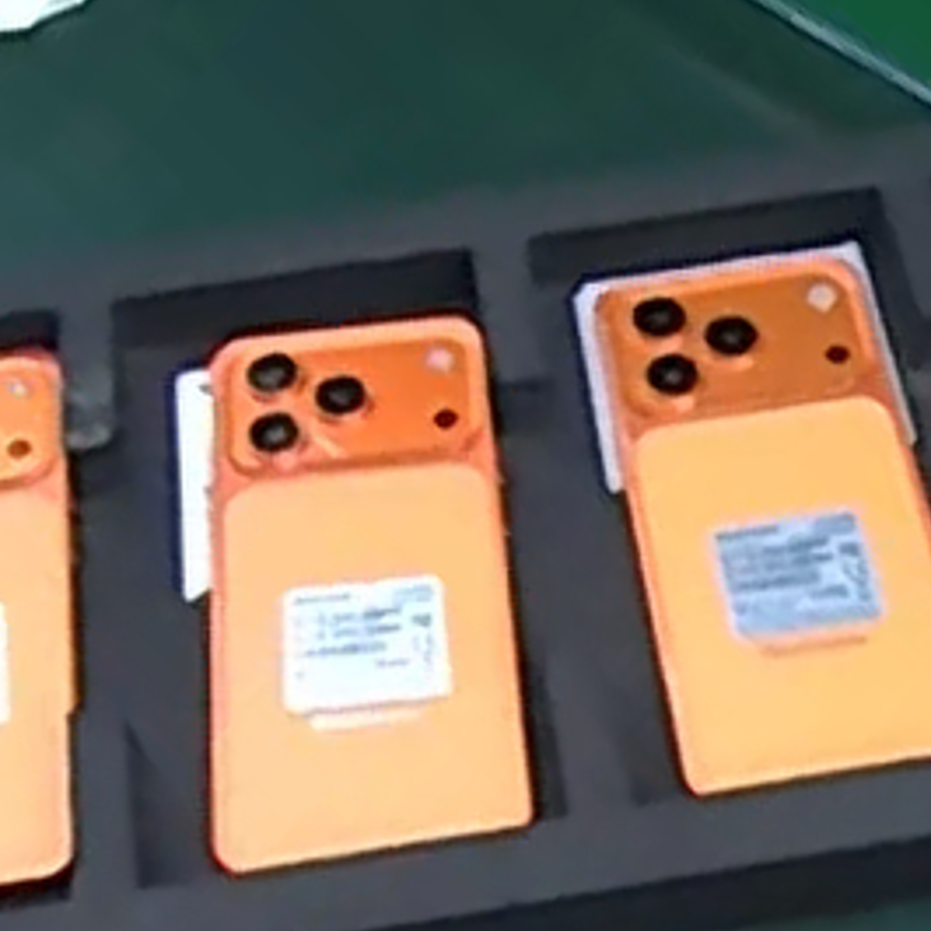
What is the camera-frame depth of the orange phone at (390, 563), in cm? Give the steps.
Edges: (322, 327), (376, 852)
Actual span across the line of sight: about 13.4 cm
Apparent span = sqrt((376 - 322)^2 + (852 - 327)^2) = 528 px
Focal length: about 2180 px
Distance = focal length * actual span / apparent span = 2180 * 13.4 / 528 = 55.3 cm
